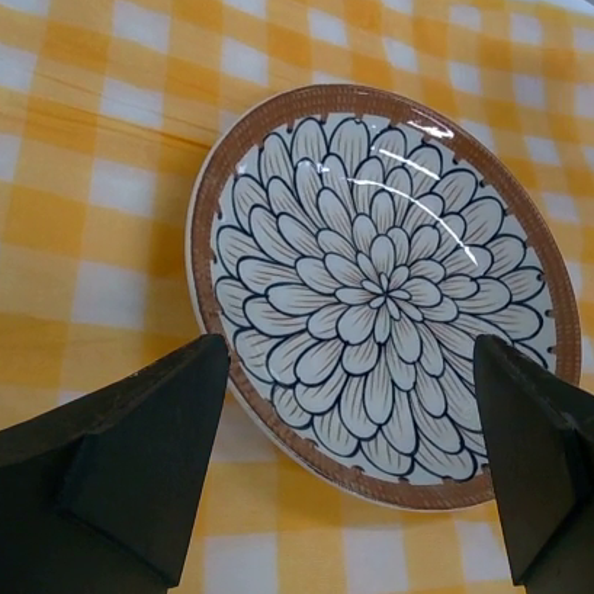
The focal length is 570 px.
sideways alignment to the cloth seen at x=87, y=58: 5 inches left
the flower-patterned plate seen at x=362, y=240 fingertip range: 6 inches
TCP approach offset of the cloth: 6 inches
